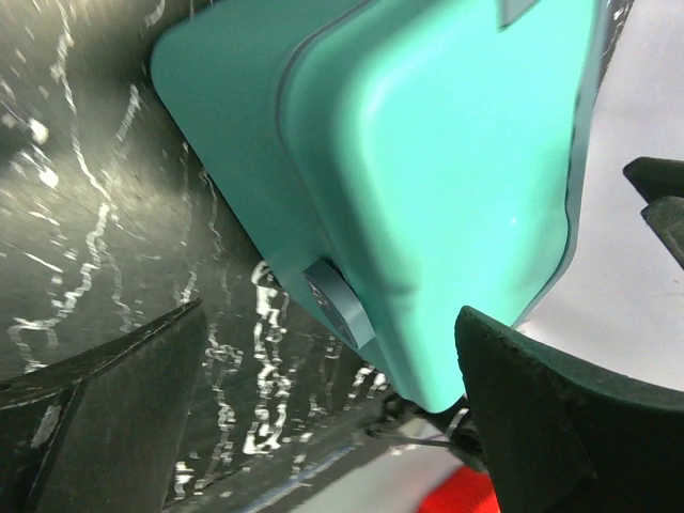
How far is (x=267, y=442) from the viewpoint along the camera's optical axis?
0.40 meters

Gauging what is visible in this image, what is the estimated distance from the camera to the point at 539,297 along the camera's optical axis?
0.855 ft

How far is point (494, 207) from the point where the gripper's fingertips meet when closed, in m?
0.08

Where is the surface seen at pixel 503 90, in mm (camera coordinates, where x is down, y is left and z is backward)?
(-57, -57, -141)

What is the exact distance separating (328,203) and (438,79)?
0.05m

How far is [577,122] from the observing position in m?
0.19

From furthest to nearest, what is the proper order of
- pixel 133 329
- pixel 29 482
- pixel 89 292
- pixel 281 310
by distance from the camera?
pixel 281 310 > pixel 133 329 > pixel 89 292 > pixel 29 482

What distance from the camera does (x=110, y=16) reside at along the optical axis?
18.8cm

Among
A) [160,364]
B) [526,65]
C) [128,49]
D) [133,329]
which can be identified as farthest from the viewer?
[133,329]

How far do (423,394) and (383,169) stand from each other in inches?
5.46

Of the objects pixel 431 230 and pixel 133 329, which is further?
pixel 133 329

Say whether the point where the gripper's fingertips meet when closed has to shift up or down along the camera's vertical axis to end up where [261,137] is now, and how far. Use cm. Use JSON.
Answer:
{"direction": "up", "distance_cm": 6.0}

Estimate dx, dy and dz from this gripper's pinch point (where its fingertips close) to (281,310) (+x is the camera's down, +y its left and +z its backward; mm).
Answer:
(23, 41, -192)

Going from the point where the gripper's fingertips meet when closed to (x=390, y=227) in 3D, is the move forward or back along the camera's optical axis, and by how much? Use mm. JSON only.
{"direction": "back", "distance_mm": 18}

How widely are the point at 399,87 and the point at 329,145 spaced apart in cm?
2.4

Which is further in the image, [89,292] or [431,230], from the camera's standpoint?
[89,292]

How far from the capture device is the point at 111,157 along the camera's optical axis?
21.2cm

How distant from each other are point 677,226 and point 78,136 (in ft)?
0.89

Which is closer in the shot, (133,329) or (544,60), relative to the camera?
(544,60)

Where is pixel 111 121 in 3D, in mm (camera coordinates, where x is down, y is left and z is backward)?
(-68, 110, -205)

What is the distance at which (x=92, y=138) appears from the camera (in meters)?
0.20

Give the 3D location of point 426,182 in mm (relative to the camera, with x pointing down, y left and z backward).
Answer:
(-25, -29, -133)

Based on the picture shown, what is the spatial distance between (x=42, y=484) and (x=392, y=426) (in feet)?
1.80

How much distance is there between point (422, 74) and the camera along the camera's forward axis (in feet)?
0.37

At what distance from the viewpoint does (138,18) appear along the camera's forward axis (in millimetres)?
195

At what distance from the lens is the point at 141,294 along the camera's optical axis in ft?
0.83

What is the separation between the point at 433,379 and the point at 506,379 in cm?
10.4
